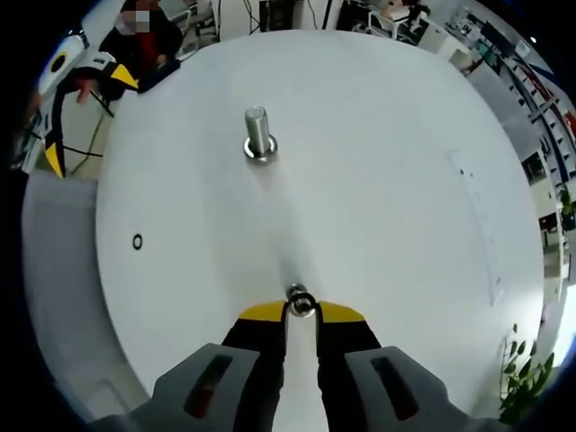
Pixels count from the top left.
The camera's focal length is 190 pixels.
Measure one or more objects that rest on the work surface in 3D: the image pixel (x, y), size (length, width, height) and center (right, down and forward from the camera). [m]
1. silver metal bolt: [260, 146], [0.034, 0.024, 0.067], [-0.029, -0.073, 0.172] m

